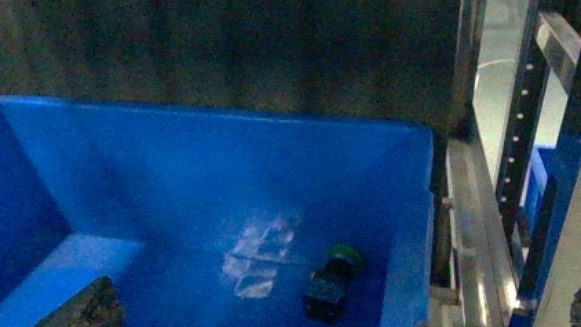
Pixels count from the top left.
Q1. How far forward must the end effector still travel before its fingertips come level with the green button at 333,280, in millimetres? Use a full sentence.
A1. Depth-wise, along the approach, the green button at 333,280 lies in front of the fingers by 325 mm.

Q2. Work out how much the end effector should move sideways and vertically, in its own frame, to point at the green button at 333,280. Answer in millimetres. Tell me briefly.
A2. You'd move 18 mm to the right and 281 mm down.

